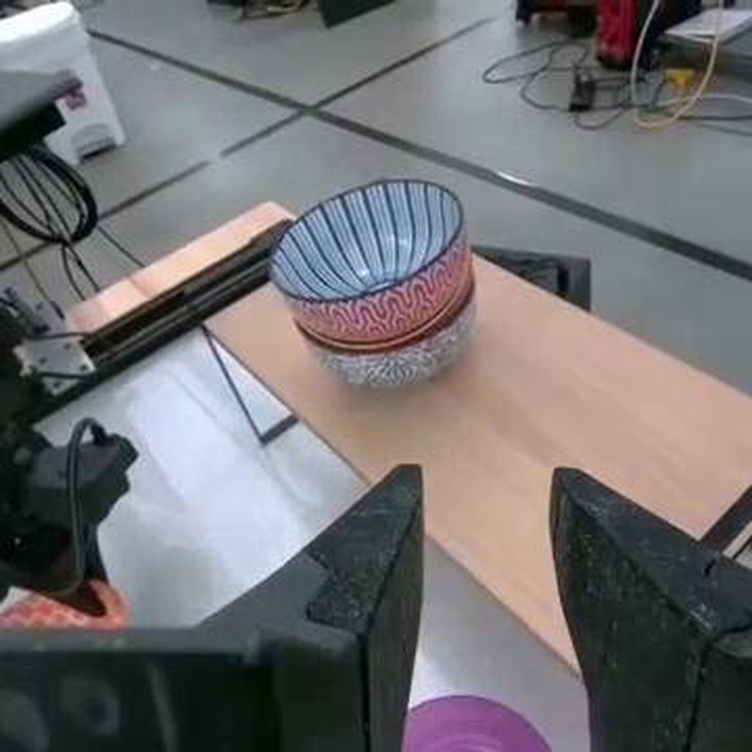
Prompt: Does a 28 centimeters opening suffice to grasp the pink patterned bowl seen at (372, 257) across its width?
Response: Yes

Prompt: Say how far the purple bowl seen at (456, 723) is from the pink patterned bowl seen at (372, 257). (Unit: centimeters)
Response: About 30 centimeters

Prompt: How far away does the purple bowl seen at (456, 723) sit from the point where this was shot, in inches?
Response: About 16 inches

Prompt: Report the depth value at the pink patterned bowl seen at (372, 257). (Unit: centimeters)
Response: About 46 centimeters

